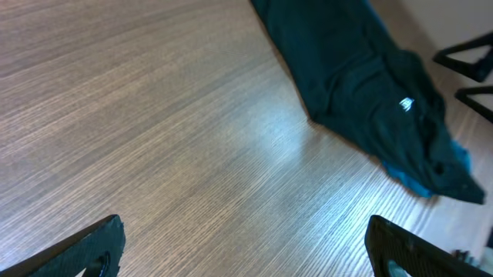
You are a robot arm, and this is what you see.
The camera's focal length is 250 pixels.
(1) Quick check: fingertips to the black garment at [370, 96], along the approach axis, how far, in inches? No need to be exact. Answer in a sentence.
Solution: The forward offset of the black garment at [370, 96] from the gripper's fingertips along the tool axis is 15 in.
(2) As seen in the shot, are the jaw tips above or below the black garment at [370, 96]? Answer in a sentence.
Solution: In the shot, the jaw tips are below the black garment at [370, 96].
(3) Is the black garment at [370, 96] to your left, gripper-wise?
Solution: nope
